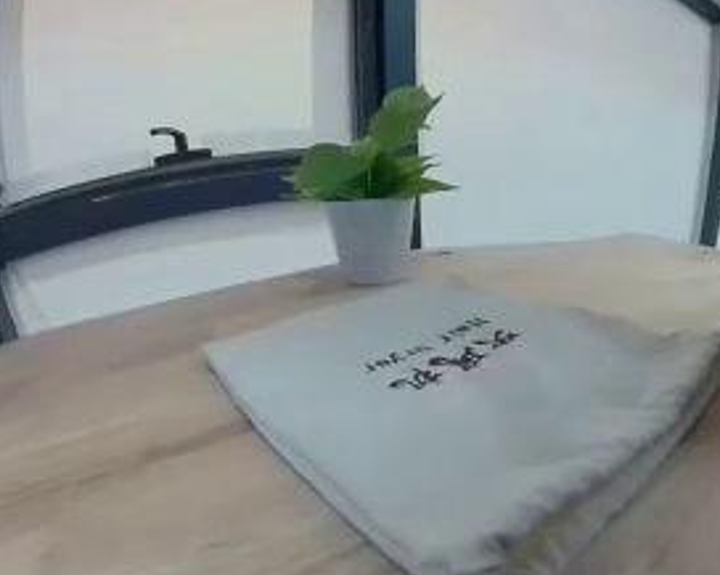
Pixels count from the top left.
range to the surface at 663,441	14.0 cm.
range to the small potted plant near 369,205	45.4 cm.
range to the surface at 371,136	43.0 cm.
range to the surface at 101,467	19.4 cm.
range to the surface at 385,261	48.3 cm.
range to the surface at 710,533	8.9 cm.
